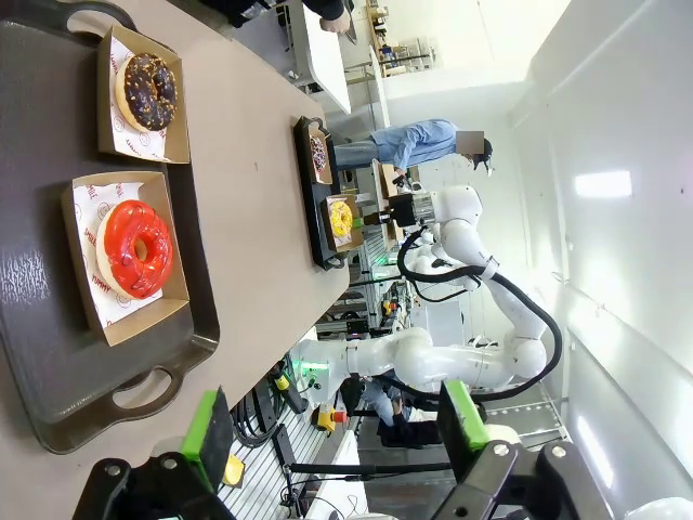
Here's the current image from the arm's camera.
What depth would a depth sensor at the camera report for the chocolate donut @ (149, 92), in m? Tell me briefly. Maybe 0.352 m.
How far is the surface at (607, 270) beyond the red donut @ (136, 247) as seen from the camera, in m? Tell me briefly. The surface at (607, 270) is 2.357 m farther back.
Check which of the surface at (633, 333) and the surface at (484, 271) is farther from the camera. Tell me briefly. The surface at (633, 333) lies farther out.
